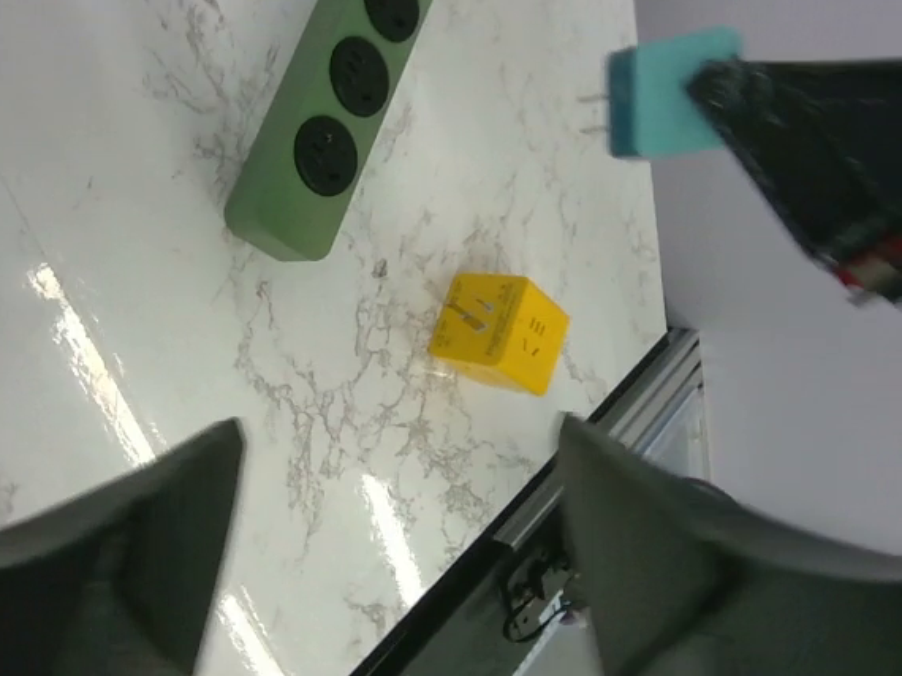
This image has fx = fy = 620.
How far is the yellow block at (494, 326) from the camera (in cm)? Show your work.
Actual size ≈ 8.0 cm
Endpoints: (443, 309), (560, 348)
Size in the image = √((560 - 443)² + (348 - 309)²) = 123 px
Depth = focal length · actual size / size in the image = 620 · 8.0 / 123 = 40.3 cm
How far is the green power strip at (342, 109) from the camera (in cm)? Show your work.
Actual size ≈ 5.2 cm
Endpoints: (280, 84), (380, 125)
Size in the image = √((380 - 280)² + (125 - 84)²) = 108 px
Depth = focal length · actual size / size in the image = 620 · 5.2 / 108 = 29.9 cm
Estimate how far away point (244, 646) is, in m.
0.34
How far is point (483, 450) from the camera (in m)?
0.46
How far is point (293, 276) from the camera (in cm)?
32.6
